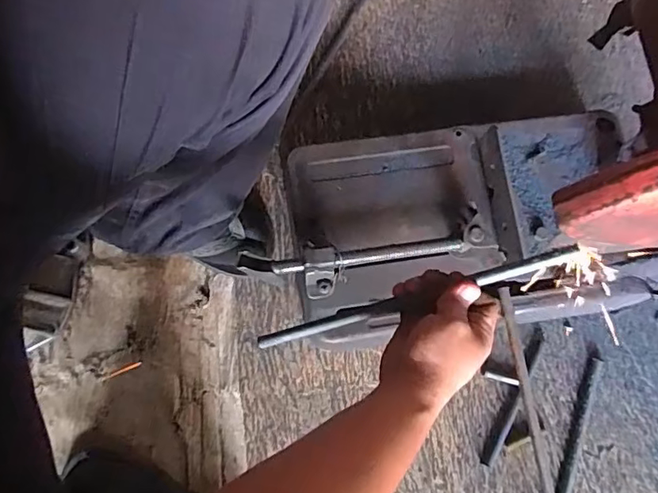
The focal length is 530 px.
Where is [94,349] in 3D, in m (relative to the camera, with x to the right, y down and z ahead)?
(-0.296, 0.130, 0.674)

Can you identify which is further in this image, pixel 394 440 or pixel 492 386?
pixel 492 386

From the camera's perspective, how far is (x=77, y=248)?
0.679 m

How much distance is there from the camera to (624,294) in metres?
0.648

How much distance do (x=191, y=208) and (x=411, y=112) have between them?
1.168 feet

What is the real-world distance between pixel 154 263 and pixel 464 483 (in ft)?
1.573

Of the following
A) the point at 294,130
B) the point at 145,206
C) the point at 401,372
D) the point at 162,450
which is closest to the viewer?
the point at 401,372

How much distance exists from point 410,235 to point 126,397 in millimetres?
410

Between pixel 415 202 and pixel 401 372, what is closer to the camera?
pixel 401 372

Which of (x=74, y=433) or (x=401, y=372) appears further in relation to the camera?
(x=74, y=433)

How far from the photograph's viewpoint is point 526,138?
0.693 metres

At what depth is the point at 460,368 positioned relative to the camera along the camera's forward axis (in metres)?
0.412

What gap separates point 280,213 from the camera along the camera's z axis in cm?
73.6

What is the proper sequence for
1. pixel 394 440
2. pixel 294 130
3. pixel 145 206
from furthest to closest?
pixel 294 130 > pixel 145 206 > pixel 394 440

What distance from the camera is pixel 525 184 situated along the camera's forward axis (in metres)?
0.677

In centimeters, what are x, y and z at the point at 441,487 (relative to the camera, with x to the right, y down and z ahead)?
(14.0, 29.8, 66.1)

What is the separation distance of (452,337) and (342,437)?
4.58 inches

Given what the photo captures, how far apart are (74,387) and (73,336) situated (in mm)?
63

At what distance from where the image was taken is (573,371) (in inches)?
27.54

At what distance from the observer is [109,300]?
68.9 cm

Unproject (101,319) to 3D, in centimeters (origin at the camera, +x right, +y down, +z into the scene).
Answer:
(-29.1, 9.4, 68.3)

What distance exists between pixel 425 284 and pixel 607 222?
0.197 m

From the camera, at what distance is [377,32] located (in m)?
0.804
